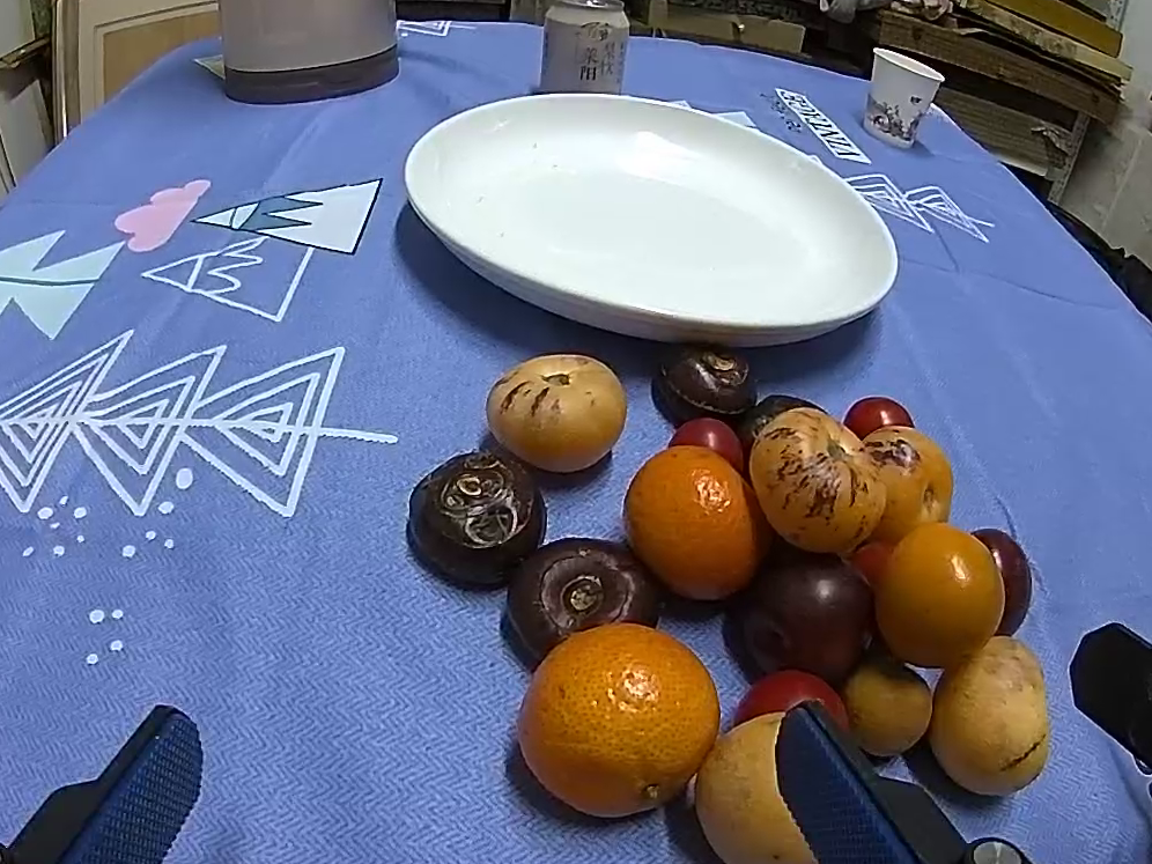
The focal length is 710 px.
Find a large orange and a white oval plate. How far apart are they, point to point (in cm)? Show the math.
Large orange: at (619, 715), depth ≈ 14.5 cm
White oval plate: at (626, 214), depth ≈ 35.9 cm
Offset across the image ≈ 20.9 cm
Depth offset = 35.9 − 14.5 = 21.4 cm
Distance = √(offset across the image² + depth offset²) = √(20.9² + 21.4²) = 29.9 cm
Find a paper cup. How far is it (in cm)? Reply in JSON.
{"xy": [902, 89], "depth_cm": 48.3}
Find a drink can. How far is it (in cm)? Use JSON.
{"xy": [588, 31], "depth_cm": 43.3}
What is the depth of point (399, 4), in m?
1.234
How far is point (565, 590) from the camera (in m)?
0.194
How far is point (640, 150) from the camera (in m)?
0.407
